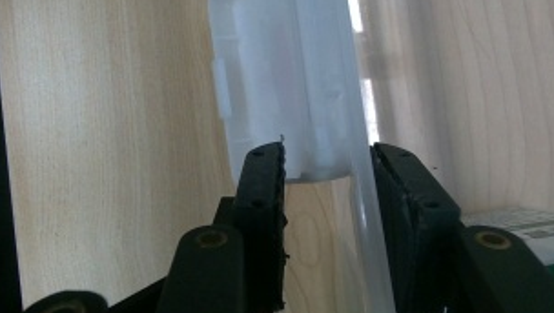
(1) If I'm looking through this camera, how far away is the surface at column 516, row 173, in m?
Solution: 0.178 metres
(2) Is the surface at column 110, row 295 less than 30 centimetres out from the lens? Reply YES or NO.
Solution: YES
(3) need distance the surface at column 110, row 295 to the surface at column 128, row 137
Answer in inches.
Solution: 2.8 inches
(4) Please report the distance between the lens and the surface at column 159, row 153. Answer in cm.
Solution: 18.2 centimetres
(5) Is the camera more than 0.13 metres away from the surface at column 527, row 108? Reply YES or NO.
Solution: YES
